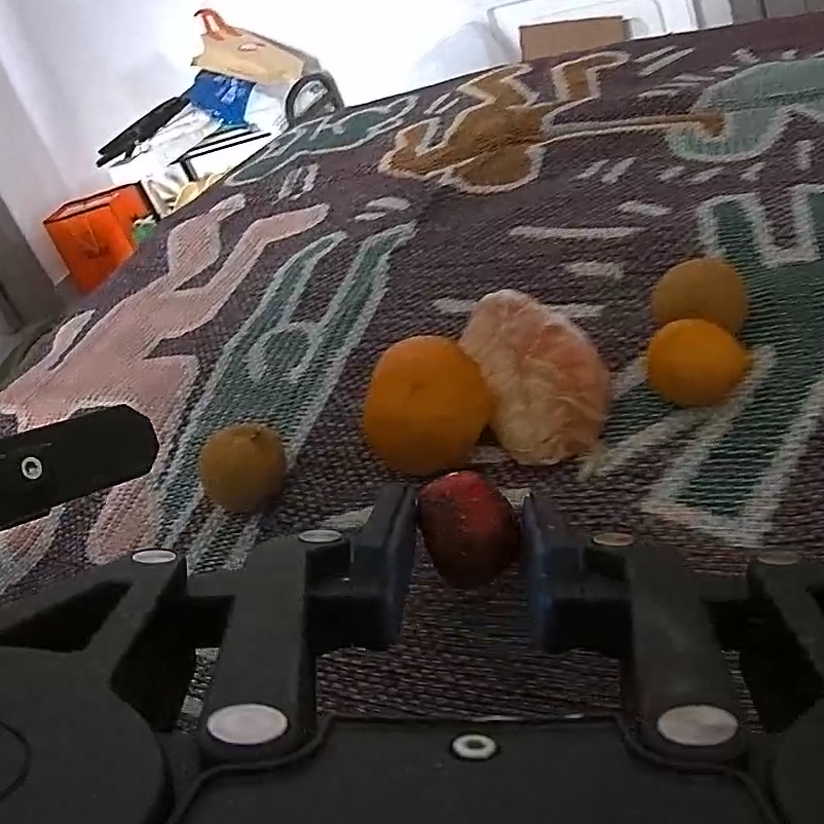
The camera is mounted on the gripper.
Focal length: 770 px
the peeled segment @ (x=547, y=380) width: 3.2 cm
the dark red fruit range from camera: 12.3 cm
